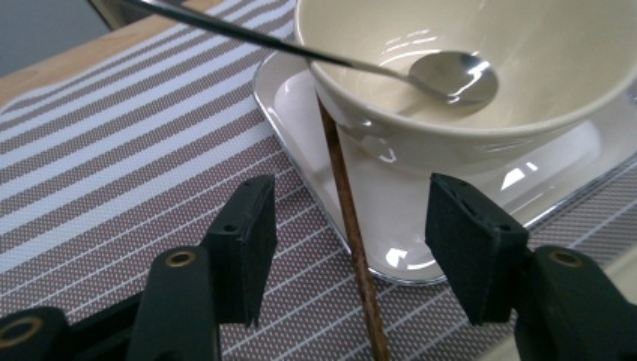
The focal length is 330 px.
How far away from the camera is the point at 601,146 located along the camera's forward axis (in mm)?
156

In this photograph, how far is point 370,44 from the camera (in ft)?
0.54

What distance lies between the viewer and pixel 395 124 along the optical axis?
0.327 ft

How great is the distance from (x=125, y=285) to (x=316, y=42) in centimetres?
14.0

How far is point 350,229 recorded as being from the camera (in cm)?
13.2

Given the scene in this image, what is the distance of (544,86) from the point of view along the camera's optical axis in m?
0.15

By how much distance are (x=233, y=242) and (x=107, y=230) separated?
0.13m

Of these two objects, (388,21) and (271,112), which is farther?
(271,112)

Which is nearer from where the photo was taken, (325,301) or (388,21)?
(325,301)

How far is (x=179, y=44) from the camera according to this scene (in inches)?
9.17

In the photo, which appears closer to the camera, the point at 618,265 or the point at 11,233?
the point at 618,265

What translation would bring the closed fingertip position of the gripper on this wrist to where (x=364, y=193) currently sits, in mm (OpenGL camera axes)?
(12, 1, -47)

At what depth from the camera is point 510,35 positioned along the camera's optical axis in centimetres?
16.0

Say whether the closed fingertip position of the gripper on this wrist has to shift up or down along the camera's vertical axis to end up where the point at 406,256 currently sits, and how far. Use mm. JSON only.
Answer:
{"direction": "down", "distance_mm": 26}

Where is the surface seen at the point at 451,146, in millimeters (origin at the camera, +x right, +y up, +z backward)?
(42, 11, -103)

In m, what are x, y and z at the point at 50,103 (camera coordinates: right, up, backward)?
(-0.184, 0.053, -0.221)

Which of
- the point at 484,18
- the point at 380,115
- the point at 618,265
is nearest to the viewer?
the point at 380,115

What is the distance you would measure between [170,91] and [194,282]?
0.18 meters

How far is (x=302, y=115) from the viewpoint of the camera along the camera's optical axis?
18.7cm

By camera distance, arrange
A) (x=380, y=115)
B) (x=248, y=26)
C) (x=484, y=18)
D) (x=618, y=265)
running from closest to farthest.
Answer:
(x=380, y=115) < (x=618, y=265) < (x=484, y=18) < (x=248, y=26)

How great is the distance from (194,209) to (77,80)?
6.23 inches

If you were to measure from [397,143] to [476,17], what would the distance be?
102 mm

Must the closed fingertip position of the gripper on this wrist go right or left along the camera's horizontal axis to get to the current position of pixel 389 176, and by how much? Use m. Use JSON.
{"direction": "right", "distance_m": 0.026}

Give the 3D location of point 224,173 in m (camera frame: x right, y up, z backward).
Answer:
(-0.051, 0.004, -0.176)

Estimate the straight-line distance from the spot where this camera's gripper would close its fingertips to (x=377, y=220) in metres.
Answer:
0.04

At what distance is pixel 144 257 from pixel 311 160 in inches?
3.76

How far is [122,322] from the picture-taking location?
0.211 feet
